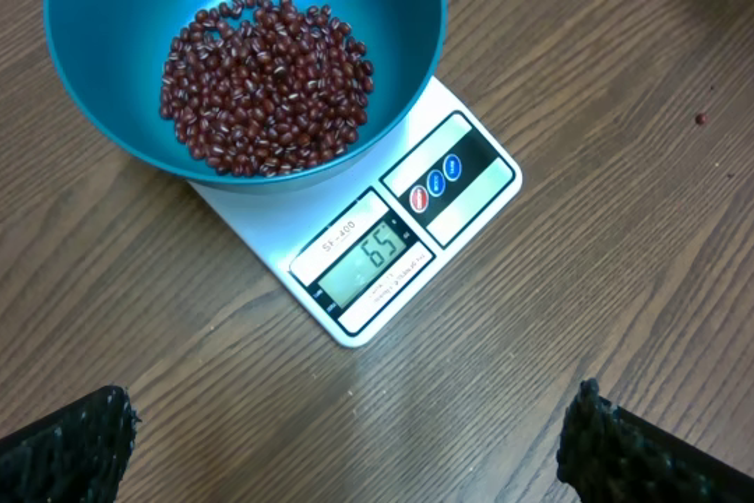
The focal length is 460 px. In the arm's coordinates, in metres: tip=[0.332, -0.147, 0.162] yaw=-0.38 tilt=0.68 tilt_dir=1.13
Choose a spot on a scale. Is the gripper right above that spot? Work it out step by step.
Scale: pixel (467, 189)
Going straight down, the gripper lands at: (337, 376)
Offset right in the picture: about 0.075 m
Offset up in the picture: about 0.109 m
Picture right, in the arm's axes = (cos(yaw), sin(yaw)) = (cos(-0.38), sin(-0.38)) = (0.929, -0.371)
Picture up, in the arm's axes = (-sin(yaw), cos(yaw)) = (0.371, 0.929)
Move = offset right * picture right + offset up * picture up = 0.075 * (0.929, -0.371) + 0.109 * (0.371, 0.929) = (0.110, 0.073) m
Target = tip + move = (0.332, -0.147) + (0.110, 0.073) = (0.442, -0.074) m
Length of the move = sqrt(0.110^2 + 0.073^2) = 0.132 m
Lined up (within 0.02 m)? 0.132 >= 0.02, so no
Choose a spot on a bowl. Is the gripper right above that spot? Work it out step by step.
Bowl: pixel (102, 84)
Going straight down, the gripper lands at: (337, 376)
Offset right in the picture: about -0.108 m
Offset up in the picture: about 0.128 m
Picture right, in the arm's axes = (cos(yaw), sin(yaw)) = (cos(-0.38), sin(-0.38)) = (0.929, -0.371)
Picture up, in the arm's axes = (-sin(yaw), cos(yaw)) = (0.371, 0.929)
Move = offset right * picture right + offset up * picture up = -0.108 * (0.929, -0.371) + 0.128 * (0.371, 0.929) = (-0.053, 0.159) m
Target = tip + move = (0.332, -0.147) + (-0.053, 0.159) = (0.279, 0.012) m
Length of the move = sqrt((-0.053)^2 + 0.159^2) = 0.168 m
Lined up (within 0.02 m)? 0.168 >= 0.02, so no
